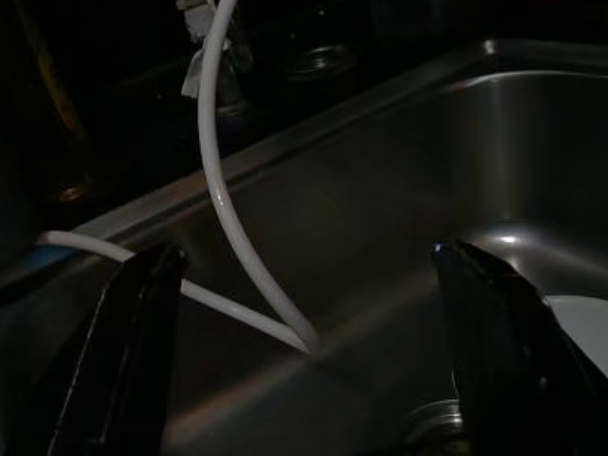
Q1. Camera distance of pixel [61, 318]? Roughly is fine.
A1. Estimated at 16 inches.

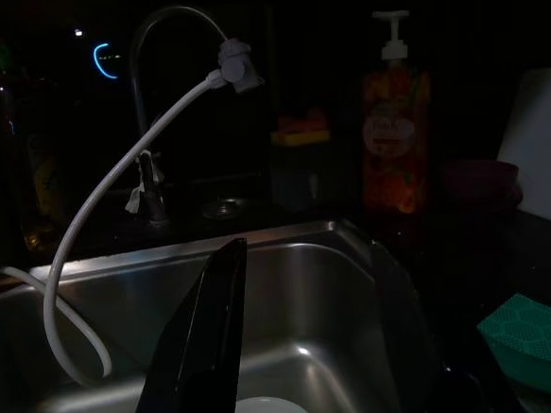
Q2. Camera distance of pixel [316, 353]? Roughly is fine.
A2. Estimated at 21 inches.

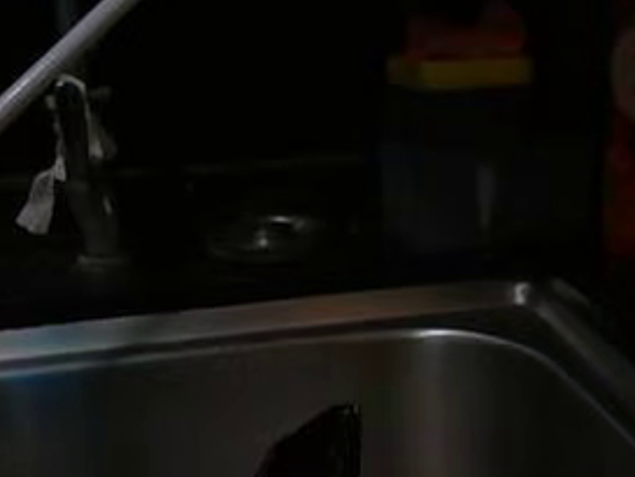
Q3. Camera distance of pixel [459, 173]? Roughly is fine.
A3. Estimated at 22 inches.

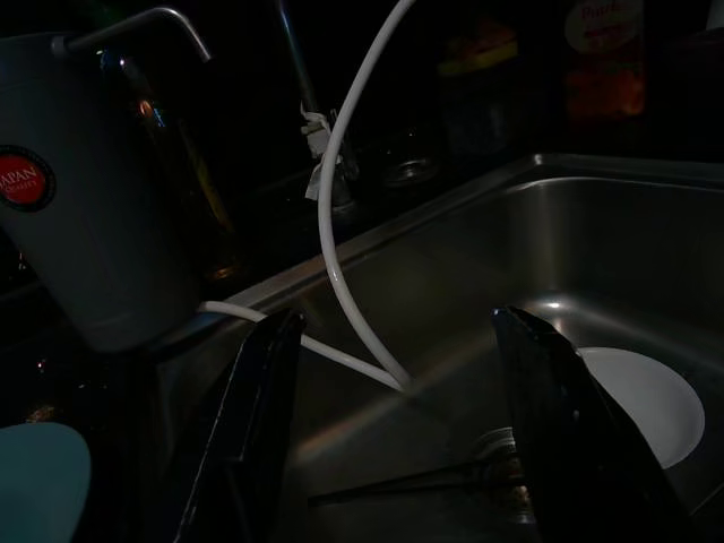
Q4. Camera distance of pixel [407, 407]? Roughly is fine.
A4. Estimated at 20 inches.

